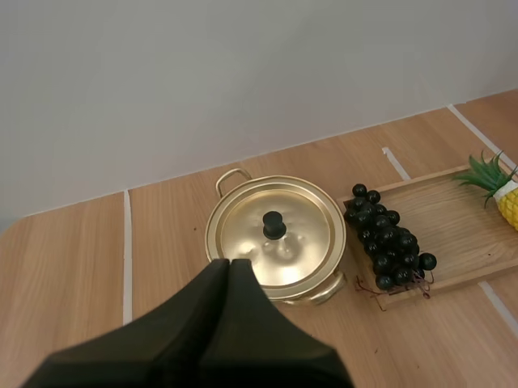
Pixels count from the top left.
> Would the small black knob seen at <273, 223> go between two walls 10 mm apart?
No.
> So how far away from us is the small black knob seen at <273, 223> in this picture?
347 mm.
